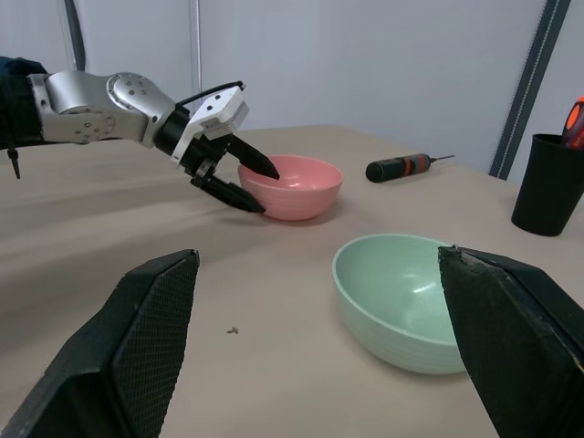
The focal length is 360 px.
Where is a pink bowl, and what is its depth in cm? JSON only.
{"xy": [305, 191], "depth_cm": 39.5}
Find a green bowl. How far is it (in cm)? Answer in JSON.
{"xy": [392, 303], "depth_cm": 30.7}
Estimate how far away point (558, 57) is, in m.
0.763
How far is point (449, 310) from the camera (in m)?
0.095
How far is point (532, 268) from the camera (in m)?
0.075
